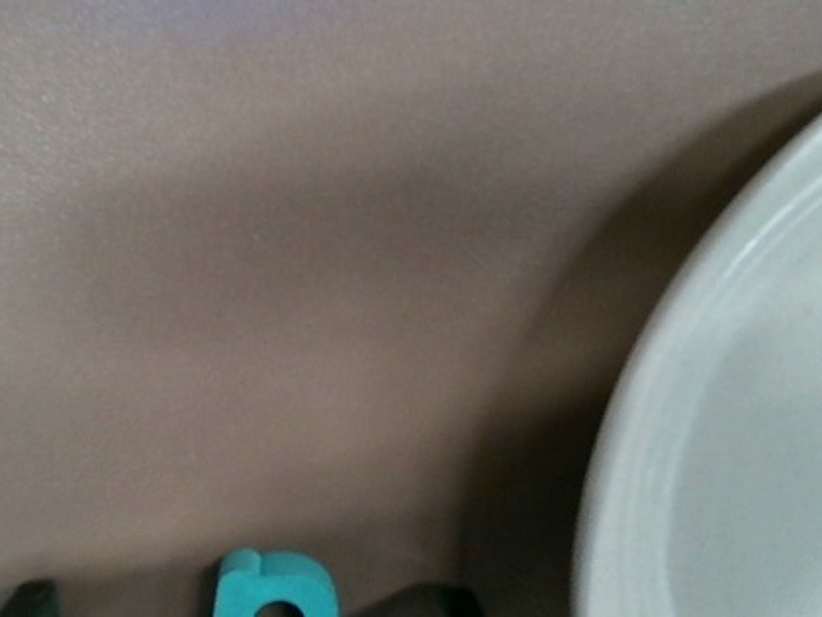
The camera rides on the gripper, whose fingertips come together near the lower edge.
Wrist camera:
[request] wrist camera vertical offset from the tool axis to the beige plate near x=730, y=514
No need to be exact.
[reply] 1 inch up
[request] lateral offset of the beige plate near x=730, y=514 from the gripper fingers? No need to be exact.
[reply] 4 inches right
